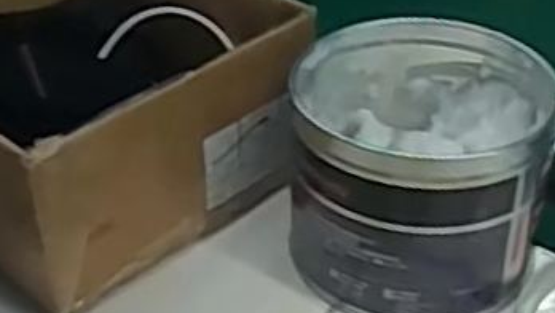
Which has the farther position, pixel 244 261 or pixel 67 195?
pixel 244 261

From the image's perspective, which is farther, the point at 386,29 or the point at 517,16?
the point at 517,16

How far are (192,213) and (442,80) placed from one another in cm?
15.5

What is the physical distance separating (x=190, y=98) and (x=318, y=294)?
11.9 cm

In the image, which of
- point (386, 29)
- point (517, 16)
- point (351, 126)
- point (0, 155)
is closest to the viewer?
point (0, 155)

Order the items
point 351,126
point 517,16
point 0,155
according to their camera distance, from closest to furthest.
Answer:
point 0,155, point 351,126, point 517,16

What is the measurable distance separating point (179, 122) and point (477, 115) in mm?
162

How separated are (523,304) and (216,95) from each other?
182 millimetres

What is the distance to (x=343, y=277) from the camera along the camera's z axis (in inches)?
18.92

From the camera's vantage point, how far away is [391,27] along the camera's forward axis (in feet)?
1.620

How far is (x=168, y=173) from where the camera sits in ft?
1.588

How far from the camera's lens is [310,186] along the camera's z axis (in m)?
0.475

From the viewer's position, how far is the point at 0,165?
43.5 cm

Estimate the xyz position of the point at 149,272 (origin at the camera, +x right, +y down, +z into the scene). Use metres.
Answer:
(-0.066, 0.060, 0.505)

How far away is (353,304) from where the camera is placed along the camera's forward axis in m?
0.482

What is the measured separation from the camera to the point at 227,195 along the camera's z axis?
524 mm

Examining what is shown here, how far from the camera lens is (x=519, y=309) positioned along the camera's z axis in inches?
18.78

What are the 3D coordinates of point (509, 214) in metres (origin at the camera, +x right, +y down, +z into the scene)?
(0.106, 0.027, 0.450)

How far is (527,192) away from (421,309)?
0.074 metres

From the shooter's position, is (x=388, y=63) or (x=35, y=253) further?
(x=388, y=63)

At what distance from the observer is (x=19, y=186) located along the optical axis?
436 mm

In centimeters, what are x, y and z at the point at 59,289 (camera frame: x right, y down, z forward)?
(-10.3, 6.3, 46.1)

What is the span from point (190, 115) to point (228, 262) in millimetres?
84
